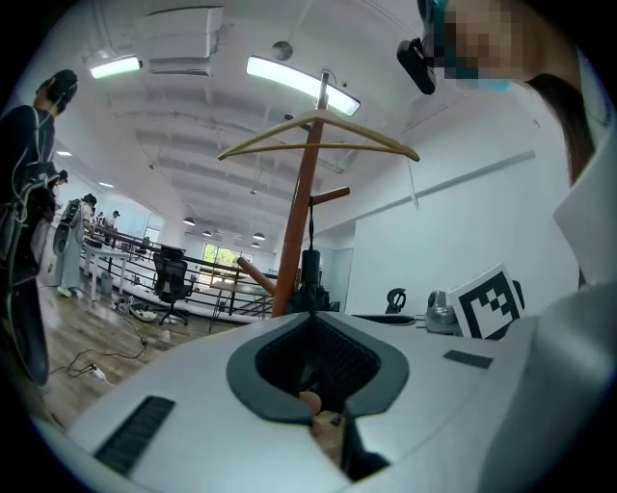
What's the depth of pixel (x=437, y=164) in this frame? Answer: 1.10 meters
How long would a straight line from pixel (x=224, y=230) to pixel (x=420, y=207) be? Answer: 5.26 meters
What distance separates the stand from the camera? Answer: 0.25 meters
